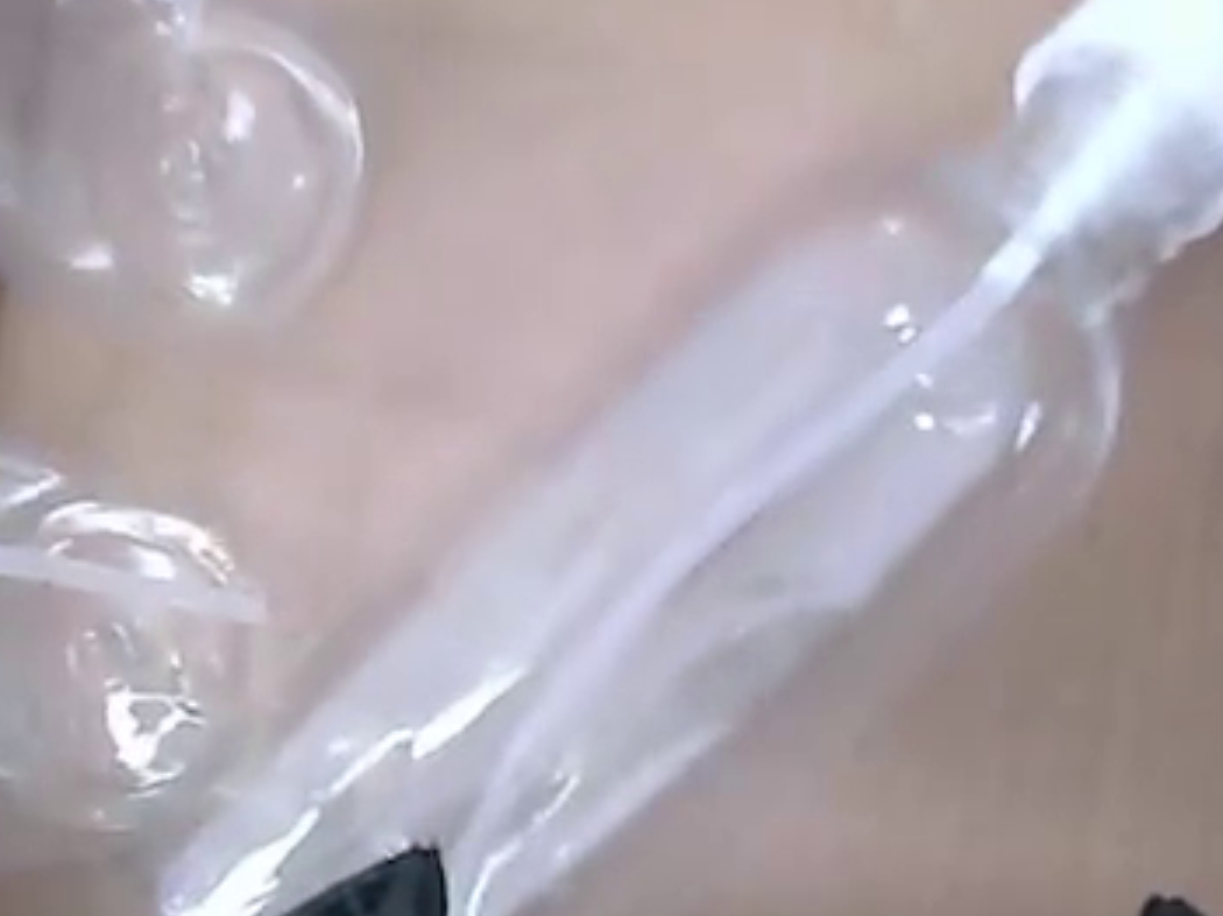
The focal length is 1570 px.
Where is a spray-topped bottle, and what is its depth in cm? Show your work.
Position in the image: (885, 410)
Endpoints: (742, 288), (1013, 565)
Size in pixels = √((1013 − 742)² + (565 − 288)²) = 388 px
Actual size ≈ 4.2 cm
Depth = focal length × actual size ÷ size in pixels = 1570 × 4.2 ÷ 388 = 17.0 cm
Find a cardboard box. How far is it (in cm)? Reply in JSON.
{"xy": [616, 26], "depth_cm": 17.9}
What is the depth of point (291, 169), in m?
0.187
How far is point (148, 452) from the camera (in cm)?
19.1
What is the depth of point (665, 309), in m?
0.178
